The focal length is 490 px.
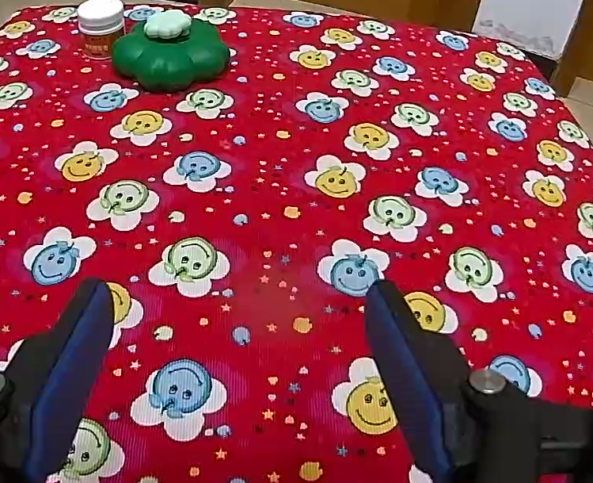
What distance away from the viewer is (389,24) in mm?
467

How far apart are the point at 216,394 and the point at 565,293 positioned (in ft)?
0.69

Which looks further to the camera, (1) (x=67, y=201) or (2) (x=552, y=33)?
(2) (x=552, y=33)

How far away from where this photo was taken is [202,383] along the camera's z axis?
21.0cm

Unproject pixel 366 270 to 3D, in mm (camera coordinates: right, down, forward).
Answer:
(38, 16, 262)

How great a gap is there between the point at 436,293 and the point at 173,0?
1.73 m

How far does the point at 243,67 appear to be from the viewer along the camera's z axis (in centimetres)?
37.8

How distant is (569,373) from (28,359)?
0.26m

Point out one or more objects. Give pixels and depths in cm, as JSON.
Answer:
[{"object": "green flower-shaped container", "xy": [172, 56], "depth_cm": 33.9}, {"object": "small white-lidded jar", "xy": [100, 24], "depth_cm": 34.2}, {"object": "red smiley-flower cloth", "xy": [251, 207], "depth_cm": 28.1}]

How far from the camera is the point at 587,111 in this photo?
1.53m

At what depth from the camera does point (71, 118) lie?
31.2 cm

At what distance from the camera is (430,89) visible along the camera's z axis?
394 millimetres

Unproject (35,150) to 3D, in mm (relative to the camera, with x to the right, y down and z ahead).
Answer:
(-173, -56, 286)

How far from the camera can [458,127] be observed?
0.36 m

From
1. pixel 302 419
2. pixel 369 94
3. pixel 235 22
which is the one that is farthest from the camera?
pixel 235 22

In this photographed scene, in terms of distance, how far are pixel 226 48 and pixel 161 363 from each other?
0.26 metres

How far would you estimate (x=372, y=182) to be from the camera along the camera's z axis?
1.015 feet
